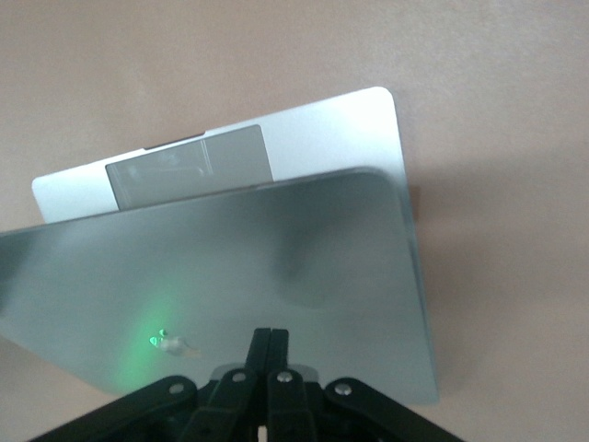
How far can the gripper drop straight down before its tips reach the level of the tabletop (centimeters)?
9.5 cm
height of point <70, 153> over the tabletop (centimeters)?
0.0 cm
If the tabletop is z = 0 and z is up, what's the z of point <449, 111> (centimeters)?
0.0 cm
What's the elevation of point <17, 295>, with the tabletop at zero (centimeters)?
2.6 cm
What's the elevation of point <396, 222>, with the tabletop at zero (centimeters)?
1.8 cm
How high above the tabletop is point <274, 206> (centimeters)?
2.4 cm
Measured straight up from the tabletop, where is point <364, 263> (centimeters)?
1.6 cm
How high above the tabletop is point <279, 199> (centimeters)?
2.4 cm
